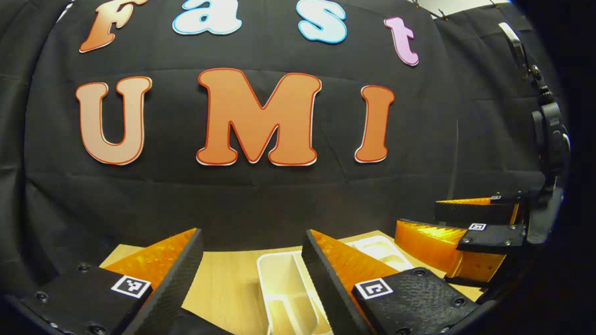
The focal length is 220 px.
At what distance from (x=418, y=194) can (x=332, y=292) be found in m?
0.951

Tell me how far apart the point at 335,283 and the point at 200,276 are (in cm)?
65.7

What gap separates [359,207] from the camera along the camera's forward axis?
78.2 centimetres

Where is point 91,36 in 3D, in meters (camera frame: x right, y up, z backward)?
(-0.720, 0.548, -0.329)

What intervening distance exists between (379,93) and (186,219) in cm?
84.0

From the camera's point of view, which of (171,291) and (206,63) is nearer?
(171,291)

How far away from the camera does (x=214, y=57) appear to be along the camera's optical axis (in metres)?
0.504

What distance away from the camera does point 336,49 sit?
1.966 ft

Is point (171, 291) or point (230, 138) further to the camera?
point (230, 138)

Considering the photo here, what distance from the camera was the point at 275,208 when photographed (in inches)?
27.57

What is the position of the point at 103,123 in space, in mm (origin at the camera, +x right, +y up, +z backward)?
(-610, 151, -448)

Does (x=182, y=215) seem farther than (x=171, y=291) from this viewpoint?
Yes

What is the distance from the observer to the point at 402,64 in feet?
2.263

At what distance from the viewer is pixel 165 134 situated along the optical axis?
521 millimetres

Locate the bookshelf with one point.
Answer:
(285, 298)

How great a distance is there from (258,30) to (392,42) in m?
0.542

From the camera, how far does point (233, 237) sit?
2.294 feet

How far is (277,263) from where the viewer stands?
1.529ft
